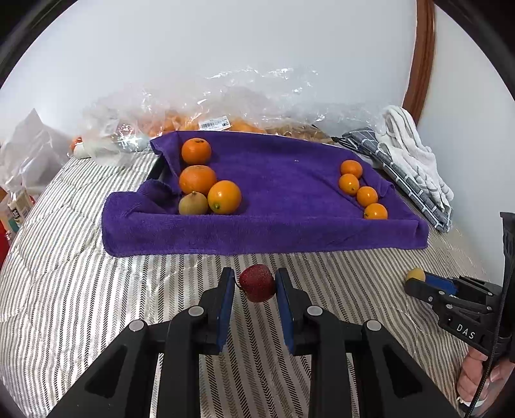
camera-nearest of the kiwi and the small red fruit: small red fruit
the purple towel tray z distance from camera (inches): 6
